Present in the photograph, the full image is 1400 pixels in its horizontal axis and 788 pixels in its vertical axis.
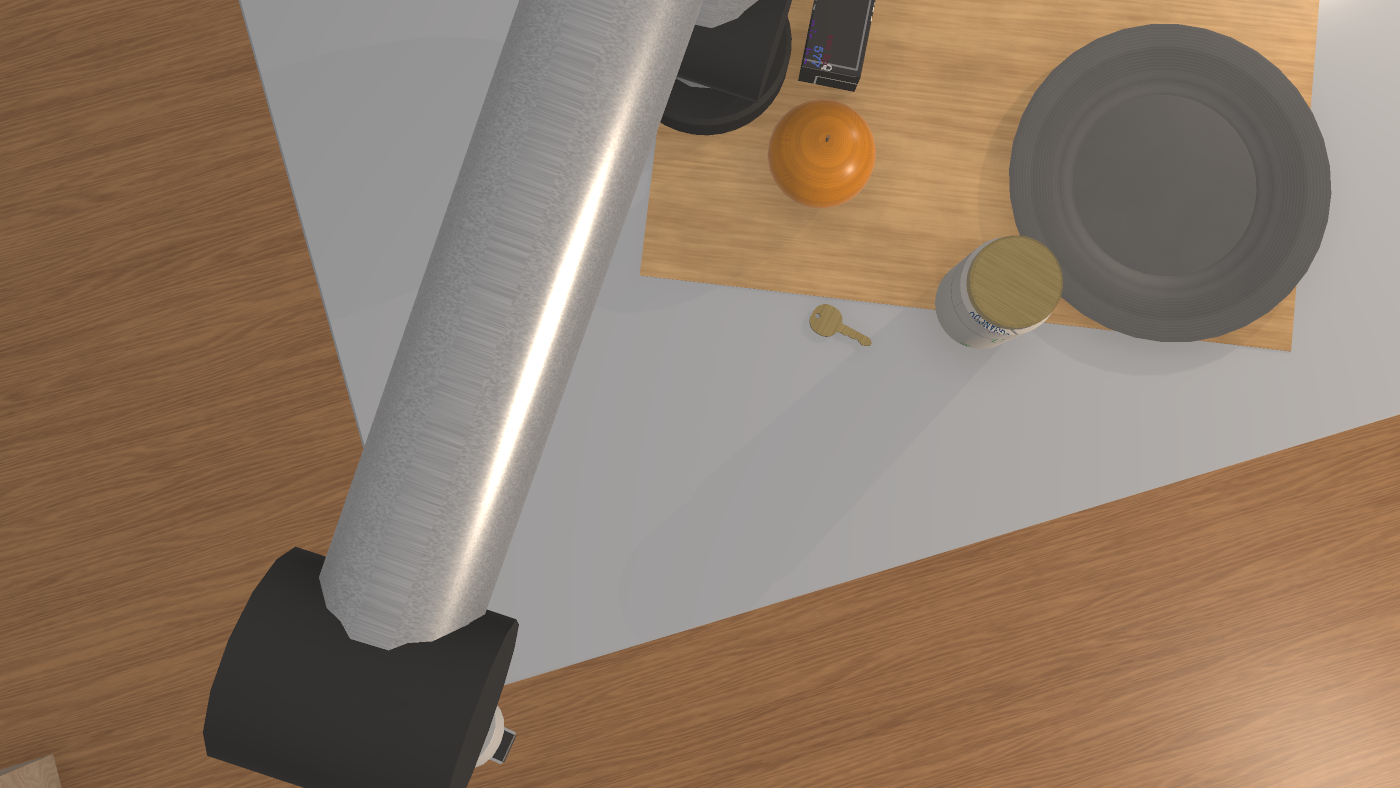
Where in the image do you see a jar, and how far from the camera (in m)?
(999, 292), 0.864 m

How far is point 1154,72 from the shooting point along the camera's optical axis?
3.236 feet

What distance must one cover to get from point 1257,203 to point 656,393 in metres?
0.50

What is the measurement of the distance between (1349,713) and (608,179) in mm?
1601

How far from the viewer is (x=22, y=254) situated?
1.75 meters

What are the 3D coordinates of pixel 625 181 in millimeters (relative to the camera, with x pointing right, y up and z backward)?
(-33, 94, -551)

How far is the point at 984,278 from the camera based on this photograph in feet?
2.84

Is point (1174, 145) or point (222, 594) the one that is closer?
point (1174, 145)

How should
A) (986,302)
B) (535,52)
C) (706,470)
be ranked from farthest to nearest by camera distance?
(706,470)
(986,302)
(535,52)

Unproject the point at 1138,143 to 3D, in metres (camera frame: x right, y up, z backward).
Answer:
(0.349, 0.199, -0.987)

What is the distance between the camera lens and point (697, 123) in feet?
3.14

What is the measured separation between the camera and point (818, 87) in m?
0.99

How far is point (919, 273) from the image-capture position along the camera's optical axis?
0.98 m

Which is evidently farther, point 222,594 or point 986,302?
point 222,594

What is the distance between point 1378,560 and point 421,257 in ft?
4.71

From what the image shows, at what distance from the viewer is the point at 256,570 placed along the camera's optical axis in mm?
1719

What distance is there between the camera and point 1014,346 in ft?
3.21

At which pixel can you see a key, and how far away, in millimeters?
(834, 324), 975 millimeters

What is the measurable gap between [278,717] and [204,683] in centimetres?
130.1
